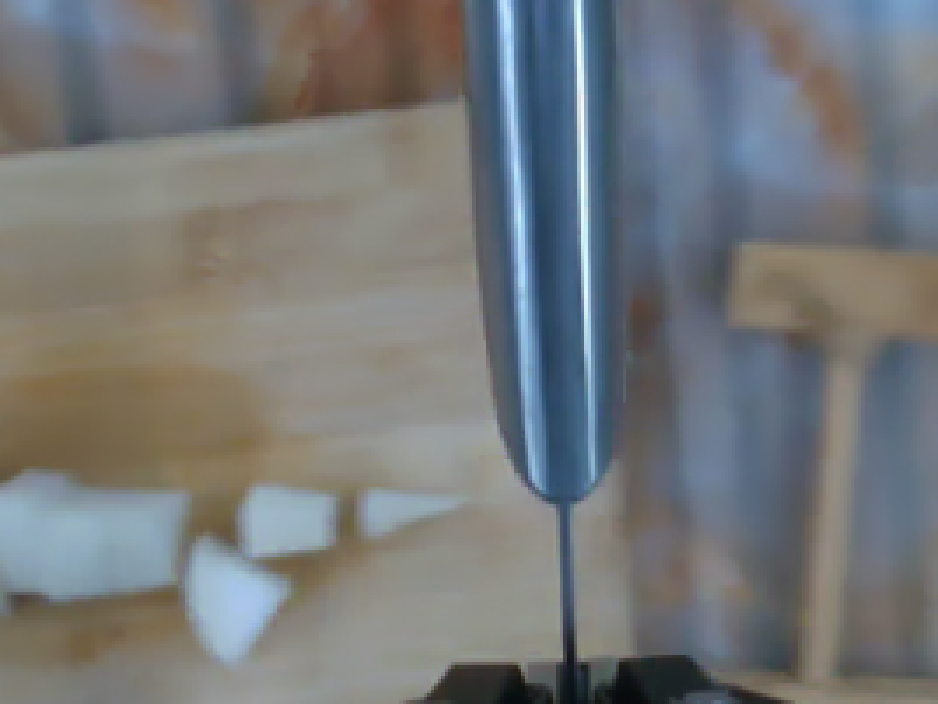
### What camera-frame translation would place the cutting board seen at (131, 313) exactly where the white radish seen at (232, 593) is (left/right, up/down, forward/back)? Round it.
right by 1 inch; down by 3 inches; back by 0 inches

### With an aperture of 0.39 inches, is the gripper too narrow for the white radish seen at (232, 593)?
yep

